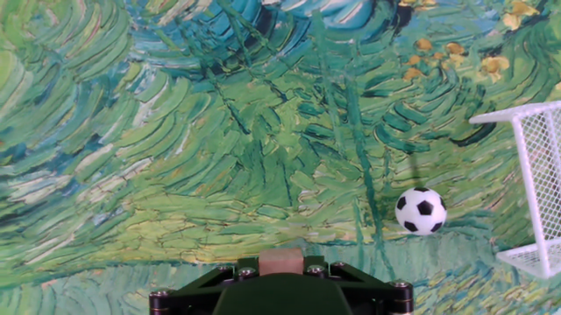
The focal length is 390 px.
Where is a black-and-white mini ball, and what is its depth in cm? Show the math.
Pixel: (419, 206)
Endpoints: (421, 187), (421, 234)
Size in the image = 234 - 187 = 47 px
Physical size ≈ 3.4 cm
Distance = focal length × physical size / size in the image = 390 × 3.4 / 47 = 28.2 cm
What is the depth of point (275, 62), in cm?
30.2
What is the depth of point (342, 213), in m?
0.310
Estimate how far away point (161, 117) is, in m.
0.300
